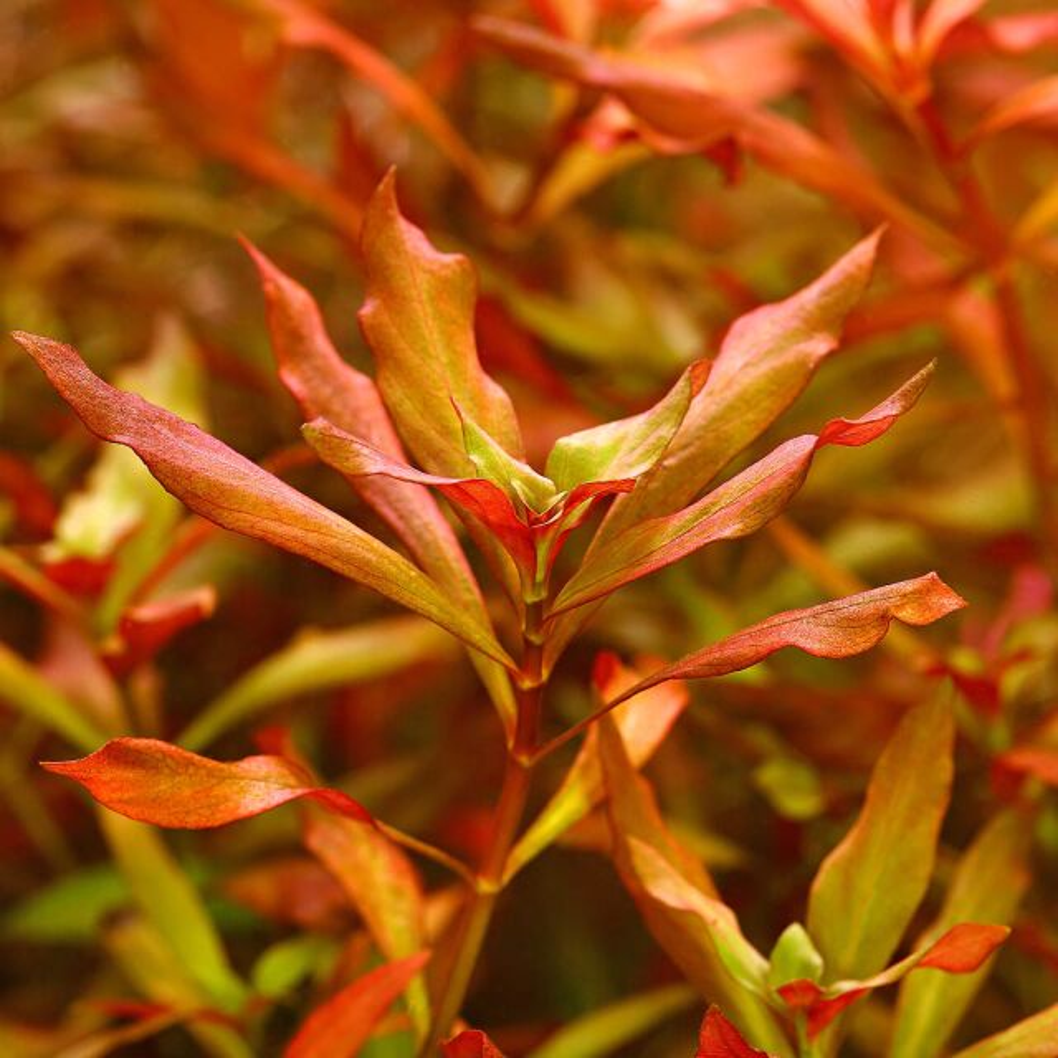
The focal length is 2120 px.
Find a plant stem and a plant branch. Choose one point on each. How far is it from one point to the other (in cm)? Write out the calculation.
Plant stem: pixel (1007, 319), depth ≈ 25.1 cm
Plant branch: pixel (498, 837), depth ≈ 18.7 cm
Gap in the image plane ≈ 7.9 cm
Depth gap = 25.1 − 18.7 = 6.4 cm
Distance = √(gap in the image plane² + depth gap²) = √(7.9² + 6.4²) = 10.2 cm
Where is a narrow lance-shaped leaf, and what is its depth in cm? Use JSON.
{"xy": [248, 493], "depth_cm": 17.4}
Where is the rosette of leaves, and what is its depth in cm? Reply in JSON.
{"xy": [514, 541], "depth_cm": 17.7}
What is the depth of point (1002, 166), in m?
0.332
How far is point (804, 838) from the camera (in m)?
0.247
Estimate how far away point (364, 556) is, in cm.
17.8
